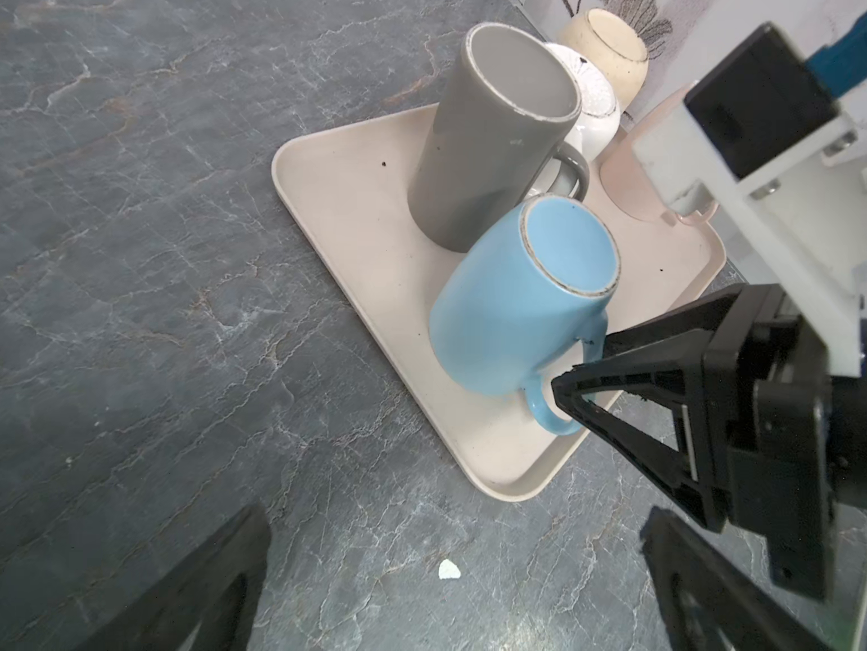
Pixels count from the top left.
the grey cup at pixel (509, 107) left or right of hand: right
the mug at pixel (524, 297) relative to gripper (centimeters; use signs: + is right and down and forward): (+3.2, -1.3, +9.8)
the grey cup at pixel (509, 107) forward separation from the gripper tips along the gripper's axis (centimeters): 15.5
